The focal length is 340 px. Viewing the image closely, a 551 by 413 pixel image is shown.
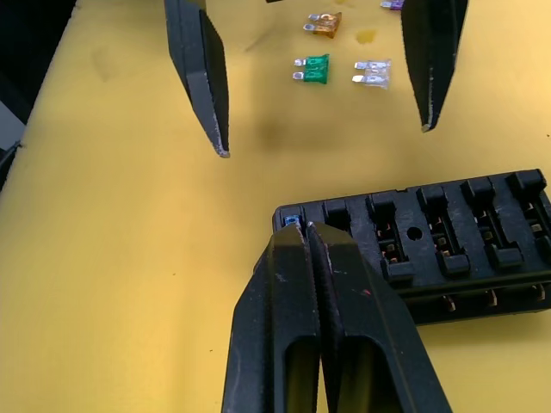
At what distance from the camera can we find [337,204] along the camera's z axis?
11.7 centimetres

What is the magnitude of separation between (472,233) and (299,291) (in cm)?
7.3

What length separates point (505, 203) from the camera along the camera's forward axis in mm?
110

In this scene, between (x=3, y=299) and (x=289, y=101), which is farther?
(x=289, y=101)

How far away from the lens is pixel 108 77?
0.183 meters

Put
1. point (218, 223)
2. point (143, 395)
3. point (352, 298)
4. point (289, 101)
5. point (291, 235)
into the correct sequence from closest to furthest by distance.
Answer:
point (352, 298) < point (291, 235) < point (143, 395) < point (218, 223) < point (289, 101)

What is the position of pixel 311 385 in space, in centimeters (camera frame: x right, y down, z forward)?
(0.6, 3.3, 6.1)

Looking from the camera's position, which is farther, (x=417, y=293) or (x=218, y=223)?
(x=218, y=223)

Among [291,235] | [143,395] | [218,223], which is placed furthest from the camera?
[218,223]

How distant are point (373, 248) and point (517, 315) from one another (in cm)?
6.1

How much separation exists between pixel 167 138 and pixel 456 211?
0.128m

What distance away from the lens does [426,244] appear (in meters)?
0.109

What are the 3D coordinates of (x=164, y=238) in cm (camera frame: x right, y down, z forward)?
(-4.6, 1.4, 13.8)

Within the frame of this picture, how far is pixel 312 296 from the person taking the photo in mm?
65

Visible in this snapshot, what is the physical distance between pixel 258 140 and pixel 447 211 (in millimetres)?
87

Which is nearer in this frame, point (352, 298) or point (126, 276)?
point (352, 298)

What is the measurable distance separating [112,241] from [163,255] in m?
0.023

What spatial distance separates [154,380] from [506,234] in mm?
126

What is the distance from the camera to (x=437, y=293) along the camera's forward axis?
10.6cm

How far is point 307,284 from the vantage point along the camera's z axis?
6.7cm

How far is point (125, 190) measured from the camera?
0.149m

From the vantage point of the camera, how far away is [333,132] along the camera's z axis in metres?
0.160

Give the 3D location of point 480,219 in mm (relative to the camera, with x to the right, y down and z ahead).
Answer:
(68, 5, 112)
